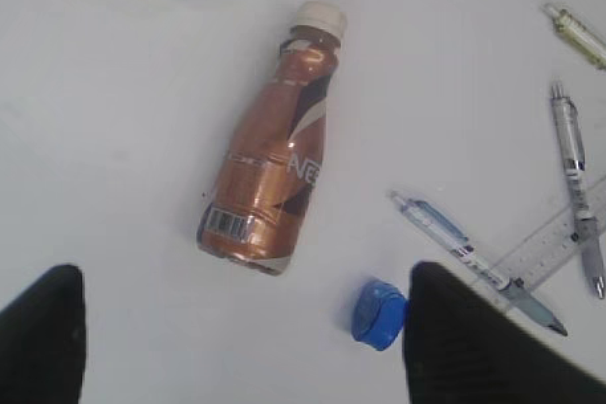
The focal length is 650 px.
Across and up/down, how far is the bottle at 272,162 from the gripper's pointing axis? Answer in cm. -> 1.7 centimeters right, then 7.1 centimeters down
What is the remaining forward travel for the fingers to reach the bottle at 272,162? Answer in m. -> 0.235 meters
